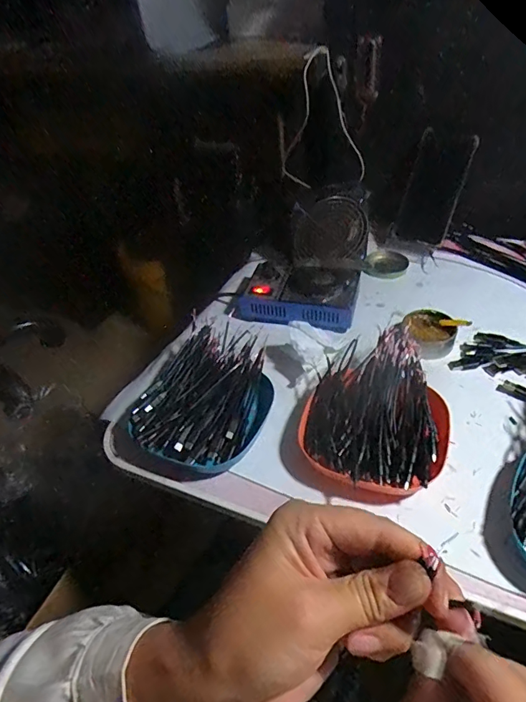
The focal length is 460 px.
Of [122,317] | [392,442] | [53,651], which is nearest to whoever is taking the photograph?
[53,651]

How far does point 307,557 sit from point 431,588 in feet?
0.178

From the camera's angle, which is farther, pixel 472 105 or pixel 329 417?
pixel 472 105

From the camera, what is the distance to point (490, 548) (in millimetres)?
382

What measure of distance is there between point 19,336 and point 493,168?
0.875 meters

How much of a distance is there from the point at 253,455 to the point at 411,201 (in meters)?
0.491

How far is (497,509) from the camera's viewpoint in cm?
40.3

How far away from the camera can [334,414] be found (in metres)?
0.457

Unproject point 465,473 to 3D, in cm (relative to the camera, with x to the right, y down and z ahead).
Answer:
(19.1, 11.6, 43.0)

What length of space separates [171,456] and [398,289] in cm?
40.3

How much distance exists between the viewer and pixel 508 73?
1.994 ft

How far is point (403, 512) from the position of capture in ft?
1.340

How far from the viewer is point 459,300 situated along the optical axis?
0.630 m

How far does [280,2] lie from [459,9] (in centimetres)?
25.1

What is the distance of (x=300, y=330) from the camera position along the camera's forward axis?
0.540 m

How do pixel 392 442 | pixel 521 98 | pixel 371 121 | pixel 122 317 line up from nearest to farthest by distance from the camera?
pixel 392 442 → pixel 521 98 → pixel 371 121 → pixel 122 317

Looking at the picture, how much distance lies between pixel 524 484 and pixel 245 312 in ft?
1.214

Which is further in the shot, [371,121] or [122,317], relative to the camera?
[122,317]

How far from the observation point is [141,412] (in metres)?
0.469

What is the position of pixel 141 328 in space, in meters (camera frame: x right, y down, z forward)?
(-0.284, -0.053, 1.064)

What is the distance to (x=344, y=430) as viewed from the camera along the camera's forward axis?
1.444ft

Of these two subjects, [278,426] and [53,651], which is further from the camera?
[278,426]

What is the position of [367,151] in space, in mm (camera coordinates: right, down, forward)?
(170, -326, 745)
